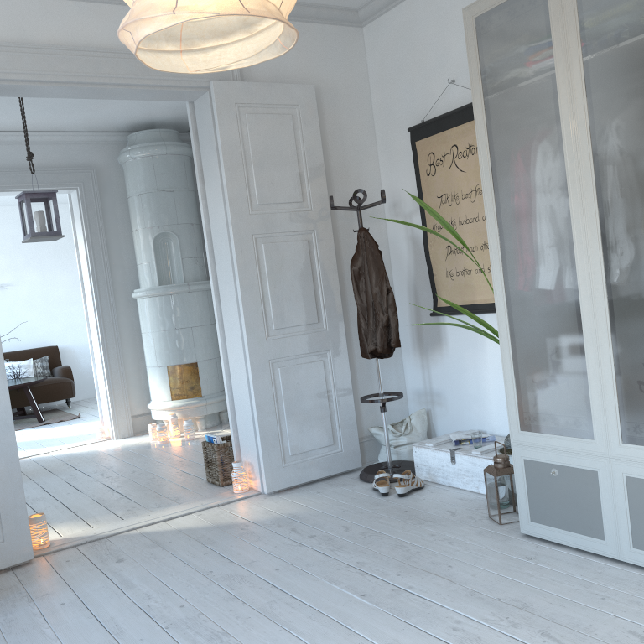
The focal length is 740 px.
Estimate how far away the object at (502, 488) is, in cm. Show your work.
Edge pixels: (496, 454), (503, 524)
Real size: about 32.0 cm
Size in the image = sqrt((503 - 496)^2 + (524 - 454)^2) = 70 px
Distance = focal length * real size / size in the image = 740 * 32.0 / 70 = 338.3 cm
